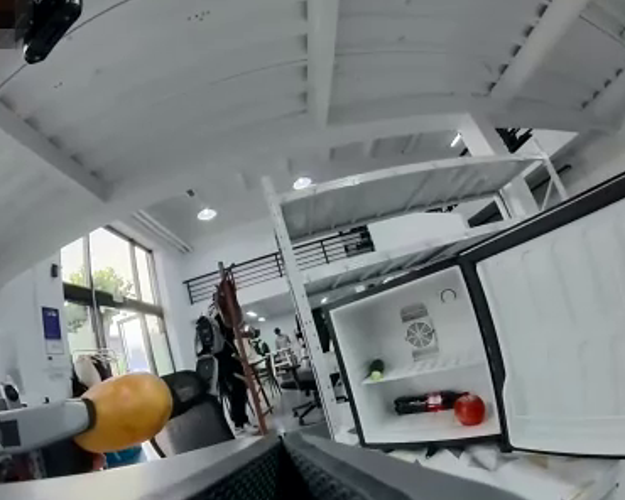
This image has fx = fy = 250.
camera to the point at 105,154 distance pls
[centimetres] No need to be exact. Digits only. 161
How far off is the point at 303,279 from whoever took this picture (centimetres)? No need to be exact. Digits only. 113
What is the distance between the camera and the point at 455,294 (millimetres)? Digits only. 728
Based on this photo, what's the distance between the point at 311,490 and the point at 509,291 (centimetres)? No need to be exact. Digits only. 52
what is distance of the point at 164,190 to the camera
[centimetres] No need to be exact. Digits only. 191
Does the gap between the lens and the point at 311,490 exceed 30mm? yes
